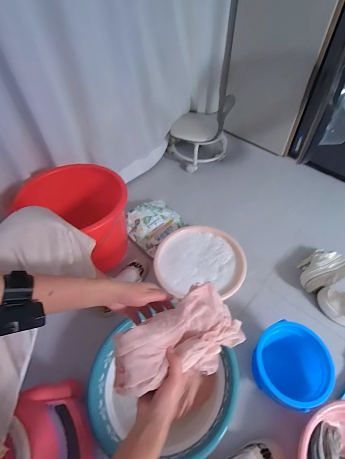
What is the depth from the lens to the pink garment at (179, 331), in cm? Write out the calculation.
Opposite edges: (114, 386), (230, 315)
Real span parallel to the image plane ≈ 24.7 cm
Span in the image = √((230 − 114)² + (386 − 315)²) = 136 px
Focal length ≈ 250 px
Depth = focal length × real span / span in the image = 250 × 24.7 / 136 = 45.4 cm
